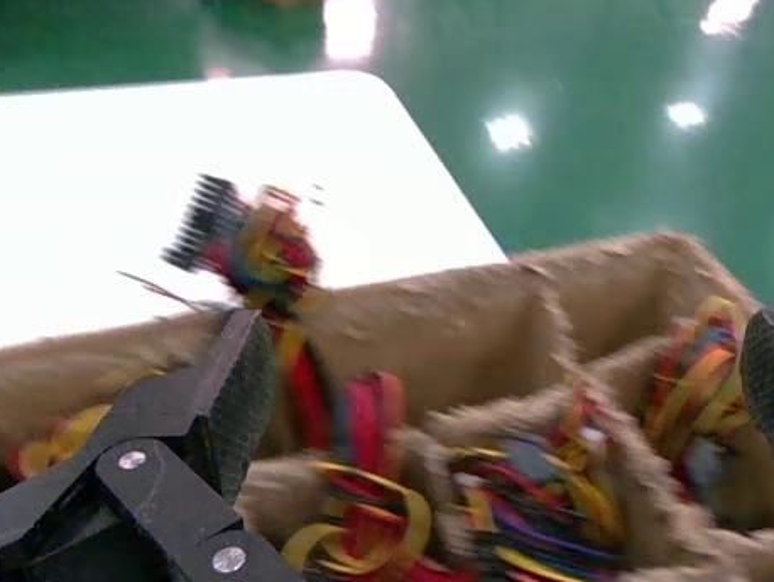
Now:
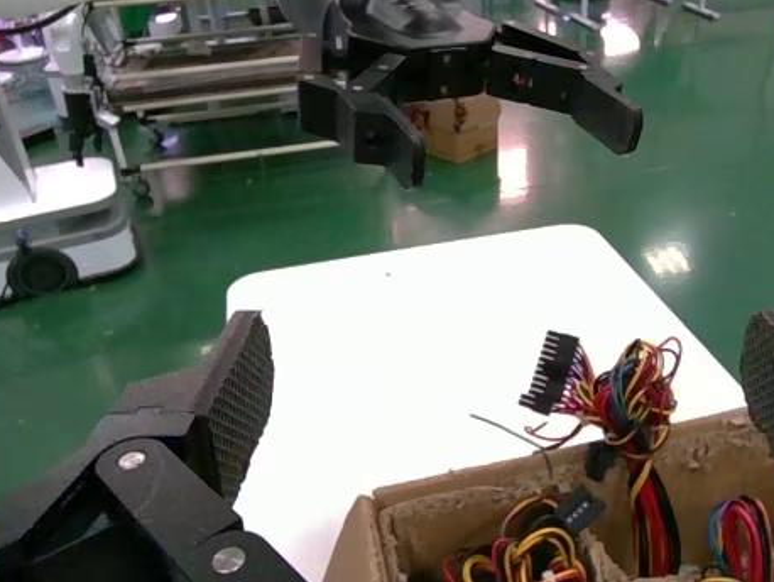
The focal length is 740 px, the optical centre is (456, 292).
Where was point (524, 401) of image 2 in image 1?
[166, 256]
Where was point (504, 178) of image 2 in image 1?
[330, 28]
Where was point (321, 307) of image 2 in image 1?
[53, 145]
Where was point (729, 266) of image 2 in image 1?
[561, 141]
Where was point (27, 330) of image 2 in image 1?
out of view
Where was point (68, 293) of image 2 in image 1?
out of view
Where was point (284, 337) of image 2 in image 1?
out of view
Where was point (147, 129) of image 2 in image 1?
out of view
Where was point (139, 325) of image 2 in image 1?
out of view
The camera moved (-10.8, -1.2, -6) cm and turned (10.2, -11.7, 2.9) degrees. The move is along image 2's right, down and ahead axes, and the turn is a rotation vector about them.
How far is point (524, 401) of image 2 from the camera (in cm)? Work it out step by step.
In image 1: (166, 256)
Lens distortion: small
Corrected for the turn = (166, 256) rotated by (-10.2, 11.7, -2.9) degrees = (330, 397)
Parallax in x = 330 - 524 = -194 px
Pixels from centre = 330 - 456 = -126 px
Depth = (focal length · move right - pixels from centre · move ahead) / parallax = (740 · (-10.8) - (-126) · (-6)) / (-194) = (-7992 - 756) / (-194) = -8748 / (-194) = 45.1 cm
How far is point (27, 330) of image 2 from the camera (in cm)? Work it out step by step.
In image 1: out of view, so can't triangulate
Estimated depth ≈ 223.7 cm
